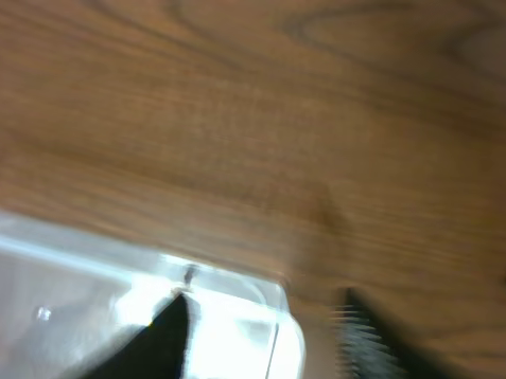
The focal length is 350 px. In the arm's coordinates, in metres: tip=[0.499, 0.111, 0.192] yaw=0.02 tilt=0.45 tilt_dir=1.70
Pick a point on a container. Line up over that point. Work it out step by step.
Container: at (45, 290)
Spot straight below the gripper: (276, 233)
Gap right in the picture ≈ -0.210 m
Gap up in the picture ≈ -0.056 m
Picture right, in the arm's axes = (cos(yaw), sin(yaw)) = (cos(0.02), sin(0.02)) = (1.000, 0.020)
Picture up, in the arm's axes = (-sin(yaw), cos(yaw)) = (-0.020, 1.000)
Move = gap right * picture right + gap up * picture up = -0.210 * (1.000, 0.020) + (-0.056) * (-0.020, 1.000) = (-0.209, -0.060) m
New position = tip + move = (0.499, 0.111) + (-0.209, -0.060) = (0.290, 0.051) m
Distance to move = sqrt((-0.209)^2 + (-0.060)^2) = 0.217 m
Lined up to begin with (within 0.02 m)? 0.217 >= 0.02, so no
